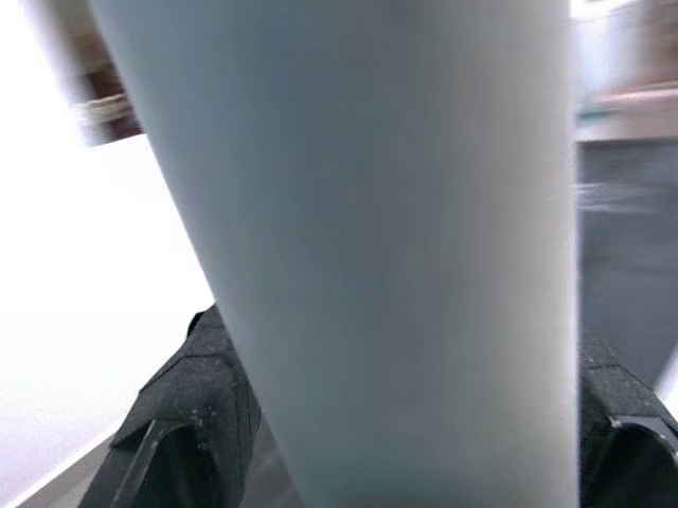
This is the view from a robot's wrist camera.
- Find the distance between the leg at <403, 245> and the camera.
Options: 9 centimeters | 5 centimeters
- 5 centimeters
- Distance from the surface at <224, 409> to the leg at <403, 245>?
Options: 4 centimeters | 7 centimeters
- 4 centimeters
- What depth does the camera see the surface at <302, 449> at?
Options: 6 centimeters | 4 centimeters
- 6 centimeters
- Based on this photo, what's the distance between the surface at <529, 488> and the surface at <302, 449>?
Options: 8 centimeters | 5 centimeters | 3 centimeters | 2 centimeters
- 3 centimeters
